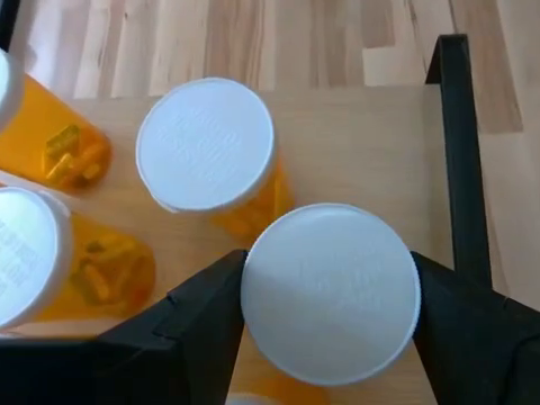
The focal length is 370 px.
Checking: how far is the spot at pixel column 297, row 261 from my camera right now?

Approx. 91 mm.

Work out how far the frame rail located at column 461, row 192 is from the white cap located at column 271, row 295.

Approx. 83 mm.

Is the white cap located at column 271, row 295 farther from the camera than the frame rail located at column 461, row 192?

Nope.

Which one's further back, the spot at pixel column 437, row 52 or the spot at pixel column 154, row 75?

The spot at pixel column 154, row 75.

